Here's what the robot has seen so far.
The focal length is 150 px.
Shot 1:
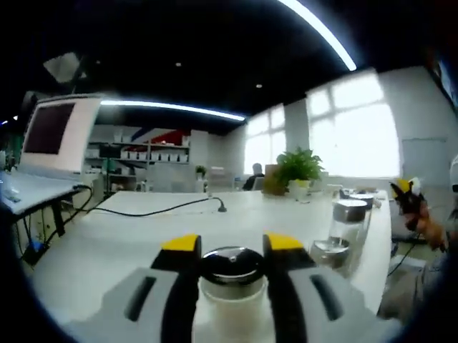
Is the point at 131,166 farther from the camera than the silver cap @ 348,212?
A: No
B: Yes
B

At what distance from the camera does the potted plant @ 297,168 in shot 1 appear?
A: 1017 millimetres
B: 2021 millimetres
A

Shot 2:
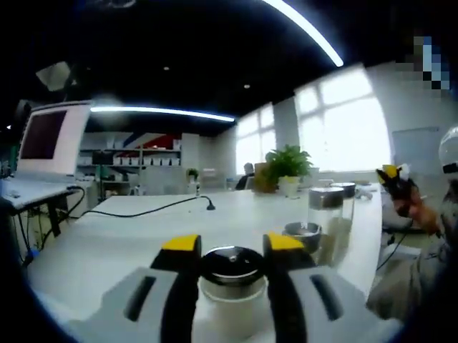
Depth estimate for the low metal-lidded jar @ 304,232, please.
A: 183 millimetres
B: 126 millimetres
B

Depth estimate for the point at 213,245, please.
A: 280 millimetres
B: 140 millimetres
A

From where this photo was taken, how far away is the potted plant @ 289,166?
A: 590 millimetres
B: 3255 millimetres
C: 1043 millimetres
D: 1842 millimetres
C

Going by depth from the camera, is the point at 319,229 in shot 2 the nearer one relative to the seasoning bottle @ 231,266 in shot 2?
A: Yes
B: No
B

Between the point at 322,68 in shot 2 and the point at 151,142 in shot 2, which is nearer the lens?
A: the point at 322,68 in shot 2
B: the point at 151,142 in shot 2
A

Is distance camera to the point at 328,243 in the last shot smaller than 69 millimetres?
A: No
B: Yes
A

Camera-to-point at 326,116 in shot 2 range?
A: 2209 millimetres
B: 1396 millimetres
A

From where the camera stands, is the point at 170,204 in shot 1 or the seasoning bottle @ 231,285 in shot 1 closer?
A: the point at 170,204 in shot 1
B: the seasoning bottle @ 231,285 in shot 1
B

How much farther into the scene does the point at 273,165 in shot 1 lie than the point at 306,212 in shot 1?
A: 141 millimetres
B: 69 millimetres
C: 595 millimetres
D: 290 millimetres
C

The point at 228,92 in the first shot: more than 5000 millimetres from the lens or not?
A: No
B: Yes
A

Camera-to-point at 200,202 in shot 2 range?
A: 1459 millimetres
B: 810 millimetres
B

